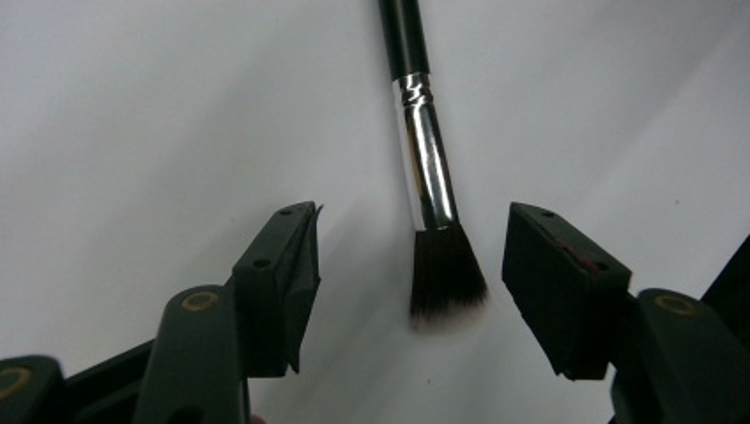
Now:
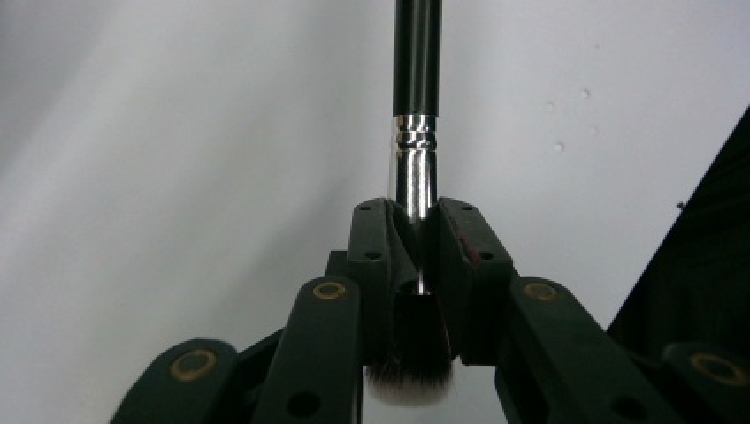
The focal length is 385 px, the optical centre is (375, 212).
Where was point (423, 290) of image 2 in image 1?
moved
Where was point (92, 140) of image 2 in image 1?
out of view
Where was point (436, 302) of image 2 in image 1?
moved
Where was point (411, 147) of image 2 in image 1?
moved
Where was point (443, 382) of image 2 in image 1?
on the gripper
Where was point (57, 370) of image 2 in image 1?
out of view
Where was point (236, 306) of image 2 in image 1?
out of view
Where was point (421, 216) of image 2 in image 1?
moved
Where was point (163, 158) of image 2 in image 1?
out of view
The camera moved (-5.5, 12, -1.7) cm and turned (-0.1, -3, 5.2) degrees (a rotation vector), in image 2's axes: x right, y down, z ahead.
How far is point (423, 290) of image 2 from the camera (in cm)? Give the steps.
Match in image 1: it moved, so can't triangulate
Estimated depth: about 8.3 cm
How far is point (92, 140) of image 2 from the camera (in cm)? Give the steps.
Match in image 1: out of view, so can't triangulate
Estimated depth: about 13.3 cm
